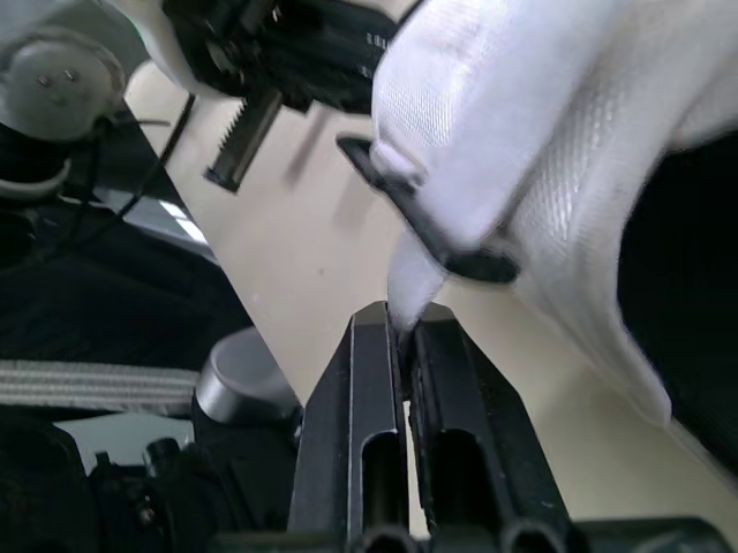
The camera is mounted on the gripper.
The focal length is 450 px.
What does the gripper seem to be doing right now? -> Pinching some white fabric
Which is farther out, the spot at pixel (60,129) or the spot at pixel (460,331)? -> the spot at pixel (60,129)
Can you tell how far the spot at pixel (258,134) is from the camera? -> 17 centimetres
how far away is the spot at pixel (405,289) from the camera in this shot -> 8 centimetres
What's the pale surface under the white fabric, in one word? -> Table
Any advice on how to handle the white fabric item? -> Grip gently, avoid snagging it
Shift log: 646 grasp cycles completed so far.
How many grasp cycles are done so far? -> 646 grasp cycles
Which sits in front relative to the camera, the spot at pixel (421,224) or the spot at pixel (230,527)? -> the spot at pixel (421,224)
